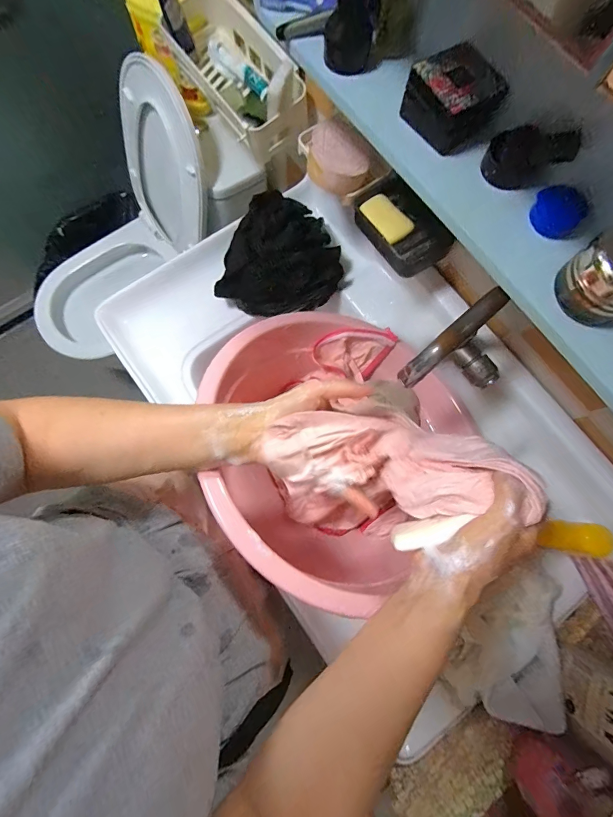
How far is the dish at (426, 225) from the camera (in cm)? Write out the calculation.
Endpoints: (368, 187), (435, 266)
Real size ≈ 14.8 cm
Size in pixels = √((435 − 368)² + (266 − 187)²) = 104 px
Focal length ≈ 370 px
Depth = focal length × real size / size in pixels = 370 × 14.8 / 104 = 52.7 cm
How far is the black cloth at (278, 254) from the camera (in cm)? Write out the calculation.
Endpoints: (306, 205), (251, 316)
Real size ≈ 20.5 cm
Size in pixels = √((306 − 251)² + (316 − 205)²) = 124 px
Depth = focal length × real size / size in pixels = 370 × 20.5 / 124 = 61.2 cm
